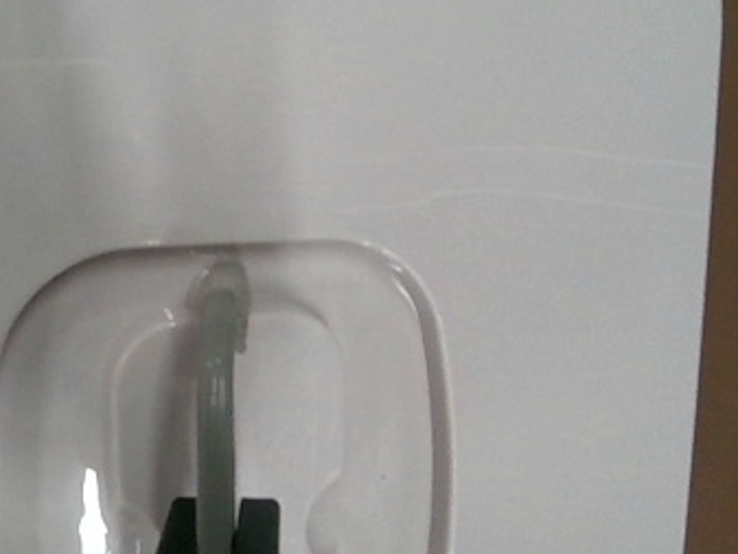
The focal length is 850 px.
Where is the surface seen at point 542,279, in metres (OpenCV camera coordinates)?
(0.040, 0.000, 0.207)

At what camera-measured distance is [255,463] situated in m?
0.178

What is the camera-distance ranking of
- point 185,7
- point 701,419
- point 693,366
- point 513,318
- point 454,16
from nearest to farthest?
1. point 185,7
2. point 454,16
3. point 513,318
4. point 693,366
5. point 701,419

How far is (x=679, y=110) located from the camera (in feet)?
0.686

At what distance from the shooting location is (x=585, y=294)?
21.5cm

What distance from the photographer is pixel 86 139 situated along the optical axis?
0.159 m

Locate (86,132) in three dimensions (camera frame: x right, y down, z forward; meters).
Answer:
(-0.055, -0.028, 0.159)

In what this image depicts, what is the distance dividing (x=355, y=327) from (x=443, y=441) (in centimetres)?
3.7

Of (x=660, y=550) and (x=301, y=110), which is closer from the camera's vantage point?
(x=301, y=110)

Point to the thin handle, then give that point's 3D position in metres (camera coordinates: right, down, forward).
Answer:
(217,382), at (-0.029, 0.020, 0.162)

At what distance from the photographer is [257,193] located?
0.168 metres

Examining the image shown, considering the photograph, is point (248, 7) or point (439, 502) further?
point (439, 502)

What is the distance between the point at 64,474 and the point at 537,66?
0.136 meters

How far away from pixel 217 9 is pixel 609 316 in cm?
12.4

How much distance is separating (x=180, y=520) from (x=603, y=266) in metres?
0.122

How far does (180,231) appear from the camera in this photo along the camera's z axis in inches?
6.47

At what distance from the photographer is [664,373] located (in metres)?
0.231

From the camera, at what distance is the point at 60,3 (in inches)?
6.20
